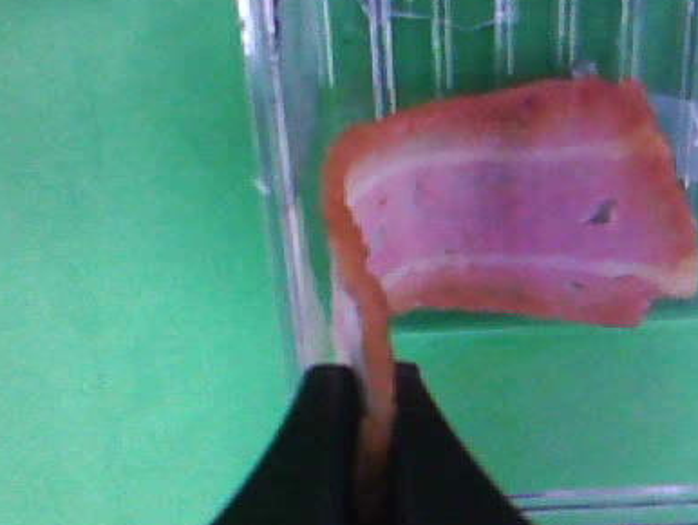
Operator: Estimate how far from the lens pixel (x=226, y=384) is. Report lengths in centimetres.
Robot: ~19.2 cm
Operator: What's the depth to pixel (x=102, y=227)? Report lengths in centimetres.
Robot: ~17.6 cm
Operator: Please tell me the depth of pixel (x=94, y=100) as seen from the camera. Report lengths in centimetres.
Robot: ~16.4 cm
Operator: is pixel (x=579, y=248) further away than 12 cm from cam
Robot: yes
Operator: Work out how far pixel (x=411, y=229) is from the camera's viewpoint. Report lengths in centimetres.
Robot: ~16.2 cm
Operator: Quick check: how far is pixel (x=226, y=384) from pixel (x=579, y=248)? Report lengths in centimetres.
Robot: ~7.9 cm
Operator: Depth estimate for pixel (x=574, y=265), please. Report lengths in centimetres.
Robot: ~16.7 cm
